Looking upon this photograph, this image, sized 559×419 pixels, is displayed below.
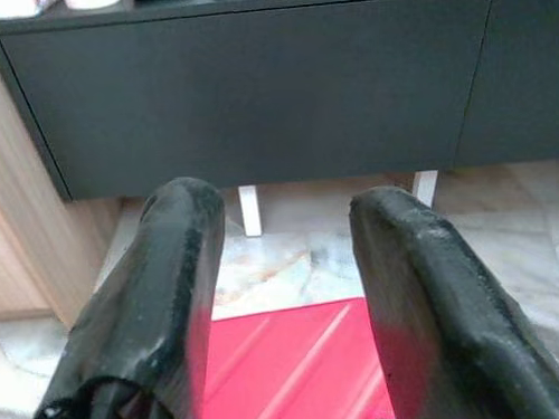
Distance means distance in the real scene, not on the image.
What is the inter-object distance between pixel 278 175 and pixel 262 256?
241 mm

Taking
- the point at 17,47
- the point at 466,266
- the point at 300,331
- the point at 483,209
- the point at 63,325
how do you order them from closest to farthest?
the point at 466,266
the point at 300,331
the point at 17,47
the point at 63,325
the point at 483,209

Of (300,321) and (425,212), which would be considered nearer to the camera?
(425,212)

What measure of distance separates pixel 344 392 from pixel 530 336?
25.5 cm

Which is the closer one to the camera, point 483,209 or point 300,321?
point 300,321

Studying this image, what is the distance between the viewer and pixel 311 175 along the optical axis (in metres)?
0.860

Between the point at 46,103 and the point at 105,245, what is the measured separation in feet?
1.301

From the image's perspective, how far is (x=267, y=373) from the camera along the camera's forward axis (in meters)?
0.313

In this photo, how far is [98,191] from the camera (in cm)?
85.6

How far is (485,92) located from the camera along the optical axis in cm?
77.6

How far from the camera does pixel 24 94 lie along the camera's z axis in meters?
0.730

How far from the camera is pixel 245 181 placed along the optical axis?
0.861 m

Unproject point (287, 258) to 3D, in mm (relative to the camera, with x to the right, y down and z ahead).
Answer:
(15, 111, 1009)

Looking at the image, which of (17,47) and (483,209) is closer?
(17,47)

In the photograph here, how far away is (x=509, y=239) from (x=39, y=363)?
3.309 ft

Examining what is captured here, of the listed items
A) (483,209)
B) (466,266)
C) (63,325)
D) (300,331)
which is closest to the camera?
(466,266)

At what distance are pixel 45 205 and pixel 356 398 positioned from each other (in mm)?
715

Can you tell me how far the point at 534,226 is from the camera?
1.018m

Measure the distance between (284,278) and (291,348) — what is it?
0.634 meters

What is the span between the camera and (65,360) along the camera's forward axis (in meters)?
0.067

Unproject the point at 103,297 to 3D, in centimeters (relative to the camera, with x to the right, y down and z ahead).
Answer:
(-2.7, 1.3, 6.7)

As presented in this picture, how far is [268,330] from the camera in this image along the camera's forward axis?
34.5cm

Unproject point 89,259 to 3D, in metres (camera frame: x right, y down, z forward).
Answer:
(-0.415, 0.109, 0.950)
